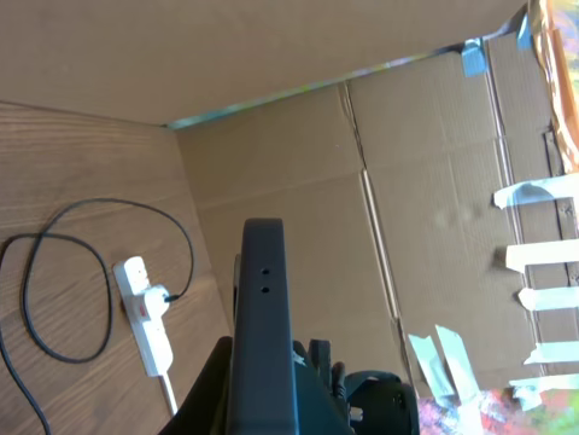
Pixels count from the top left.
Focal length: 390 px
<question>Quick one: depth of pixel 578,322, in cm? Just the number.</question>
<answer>94.4</answer>
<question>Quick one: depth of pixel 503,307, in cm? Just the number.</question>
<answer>96.0</answer>
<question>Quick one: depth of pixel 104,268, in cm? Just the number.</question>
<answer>61.0</answer>
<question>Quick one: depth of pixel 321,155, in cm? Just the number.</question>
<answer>96.9</answer>
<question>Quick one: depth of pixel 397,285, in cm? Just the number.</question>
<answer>98.6</answer>
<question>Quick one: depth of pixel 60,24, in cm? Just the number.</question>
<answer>35.5</answer>
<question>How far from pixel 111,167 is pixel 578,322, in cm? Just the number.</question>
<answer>107.9</answer>
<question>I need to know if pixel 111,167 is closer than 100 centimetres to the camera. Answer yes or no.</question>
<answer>yes</answer>
